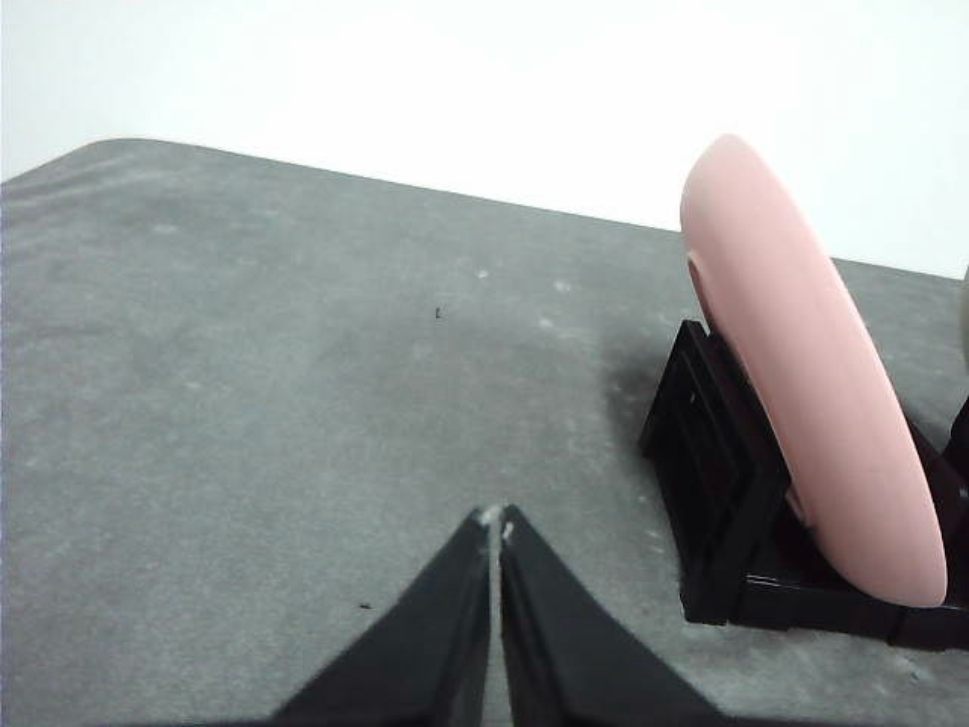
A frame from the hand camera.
Grasp planning: width of the pink plate? Answer in cm. Leave out the unit.
4
Length of the pink plate? Answer in cm. Leave out the unit.
17
Let me know the depth of the pink plate. Answer in cm. Leave out the unit.
21
